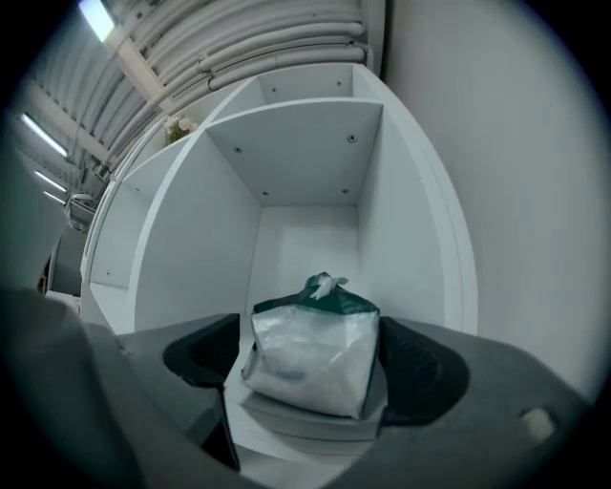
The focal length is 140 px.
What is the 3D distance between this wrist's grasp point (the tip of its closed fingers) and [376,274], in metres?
0.156

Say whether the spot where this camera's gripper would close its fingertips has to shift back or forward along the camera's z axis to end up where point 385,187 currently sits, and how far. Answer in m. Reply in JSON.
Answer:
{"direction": "forward", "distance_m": 0.067}

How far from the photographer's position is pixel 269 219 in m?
0.394

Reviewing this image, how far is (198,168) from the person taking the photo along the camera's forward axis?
173 millimetres

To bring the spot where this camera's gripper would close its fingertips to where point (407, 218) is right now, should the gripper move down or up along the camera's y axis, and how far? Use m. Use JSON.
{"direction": "up", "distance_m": 0.077}

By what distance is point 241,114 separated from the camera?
16.1 cm

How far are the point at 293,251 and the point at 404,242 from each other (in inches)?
10.35

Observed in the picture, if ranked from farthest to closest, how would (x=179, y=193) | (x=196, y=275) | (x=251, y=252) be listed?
(x=251, y=252)
(x=196, y=275)
(x=179, y=193)

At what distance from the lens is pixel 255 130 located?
0.608 feet

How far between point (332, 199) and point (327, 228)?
77mm

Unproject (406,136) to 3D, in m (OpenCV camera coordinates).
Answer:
(0.106, -0.113, 0.114)

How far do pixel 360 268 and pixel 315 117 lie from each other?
0.976ft

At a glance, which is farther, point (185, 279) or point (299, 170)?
point (299, 170)

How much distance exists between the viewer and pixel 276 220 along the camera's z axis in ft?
1.281

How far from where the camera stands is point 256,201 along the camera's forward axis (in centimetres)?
37.0

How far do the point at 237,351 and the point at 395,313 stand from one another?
0.514 ft

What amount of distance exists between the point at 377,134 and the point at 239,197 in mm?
288

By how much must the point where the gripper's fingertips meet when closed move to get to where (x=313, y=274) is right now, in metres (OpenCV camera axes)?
(0.023, 0.023, 0.227)

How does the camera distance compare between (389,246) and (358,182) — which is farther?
(358,182)

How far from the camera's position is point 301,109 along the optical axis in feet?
0.509

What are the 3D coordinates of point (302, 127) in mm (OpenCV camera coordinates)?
(-7, -172, 182)

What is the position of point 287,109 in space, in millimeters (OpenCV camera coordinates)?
(-26, -182, 156)

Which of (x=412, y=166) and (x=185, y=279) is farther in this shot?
(x=185, y=279)

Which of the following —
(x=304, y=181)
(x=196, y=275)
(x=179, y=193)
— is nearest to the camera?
(x=179, y=193)

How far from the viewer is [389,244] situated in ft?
0.555

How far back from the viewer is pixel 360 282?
1.001 ft

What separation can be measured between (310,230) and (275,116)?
25.8cm
